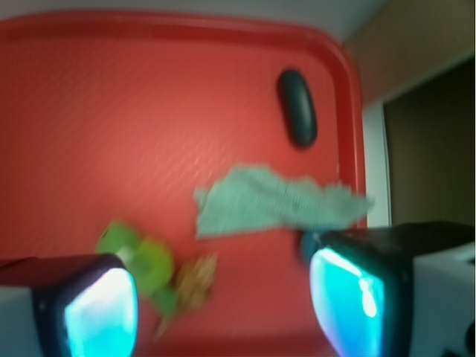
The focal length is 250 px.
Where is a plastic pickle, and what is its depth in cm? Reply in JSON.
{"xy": [297, 106], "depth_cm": 21.9}
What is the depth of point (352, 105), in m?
0.233
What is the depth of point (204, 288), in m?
0.187
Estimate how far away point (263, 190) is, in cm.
19.9
